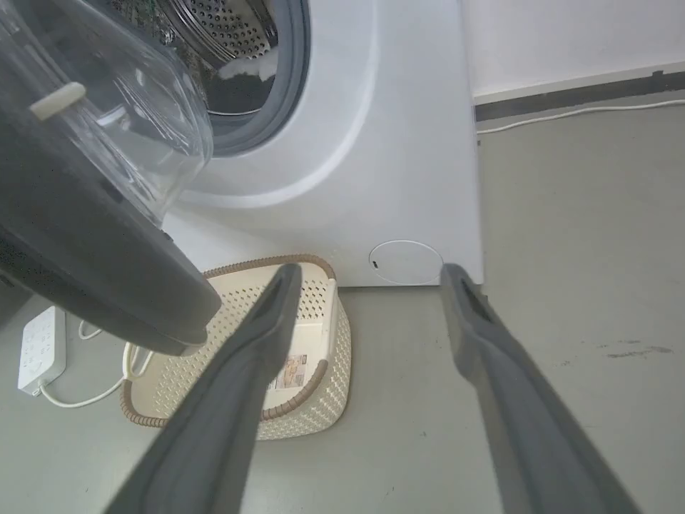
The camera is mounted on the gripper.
Who is nearer to the camera, pixel x=649, y=472 or the round filter cap at x=405, y=262?
a: the round filter cap at x=405, y=262
b: pixel x=649, y=472
Answer:
b
Who is nearer to the camera, pixel x=432, y=39 or the cream perforated basket at x=305, y=343?
a: pixel x=432, y=39
b: the cream perforated basket at x=305, y=343
Answer:
a
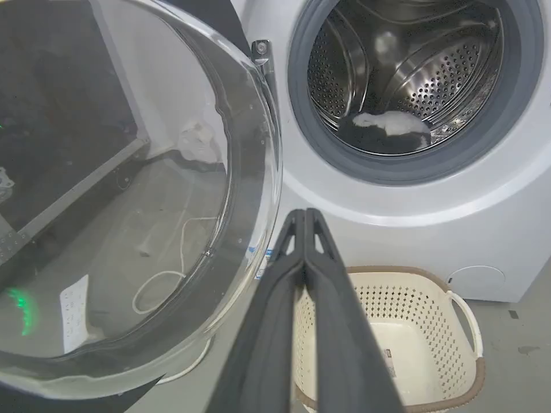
Who is nearer to the camera, pixel x=500, y=21 or pixel x=211, y=371?
a: pixel x=500, y=21
b: pixel x=211, y=371
Answer:
a
Who is nearer to the camera, pixel x=423, y=37 or pixel x=548, y=126?
a: pixel x=548, y=126
b: pixel x=423, y=37
Answer:
a
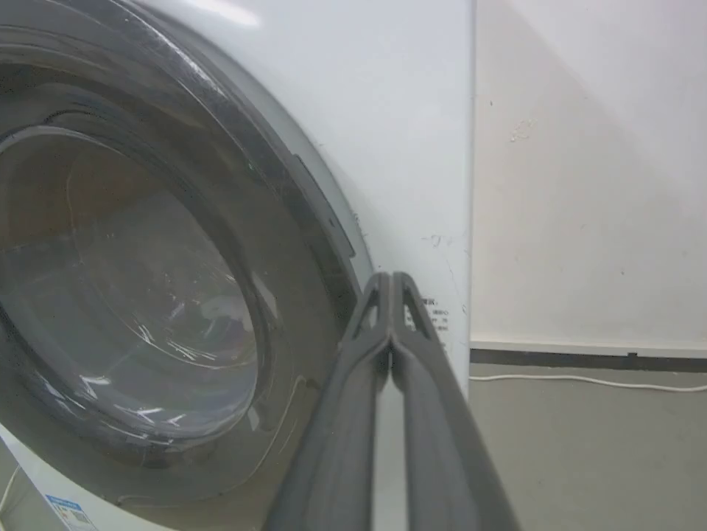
Who is nearer to the camera, pixel x=580, y=85 or pixel x=152, y=74?
a: pixel x=580, y=85
b: pixel x=152, y=74
Answer:
b
Who is nearer to the camera, pixel x=675, y=289 or pixel x=262, y=456?
a: pixel x=262, y=456
b: pixel x=675, y=289
Answer:
a
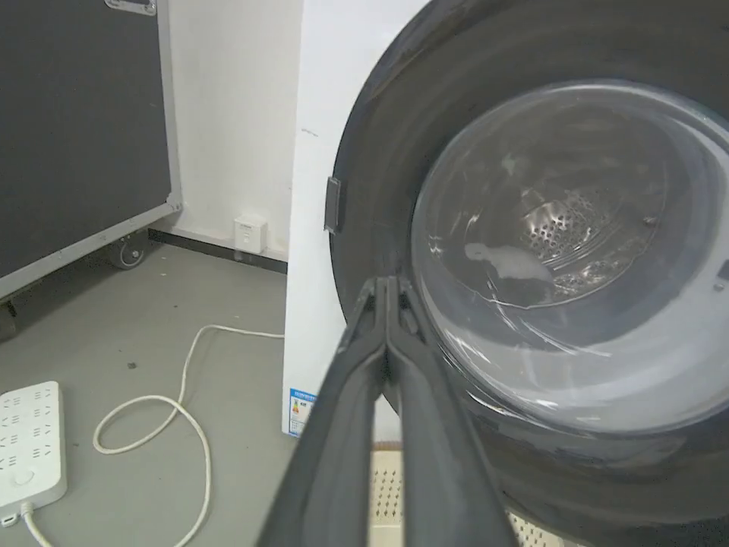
Who is nearer to the camera, pixel x=367, y=132 or the black wheeled case at x=37, y=115?
a: pixel x=367, y=132
b: the black wheeled case at x=37, y=115
Answer:
a
Who is nearer to the camera, pixel x=97, y=206 or the handle at x=332, y=203?
a: the handle at x=332, y=203
b: pixel x=97, y=206
Answer:
a
